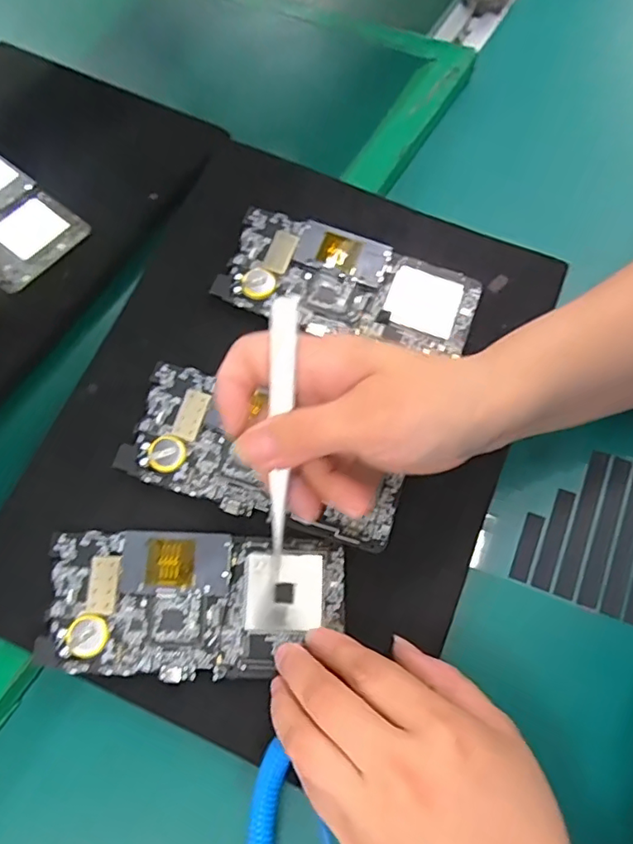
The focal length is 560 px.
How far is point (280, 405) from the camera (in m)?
0.24
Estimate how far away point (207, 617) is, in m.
0.29
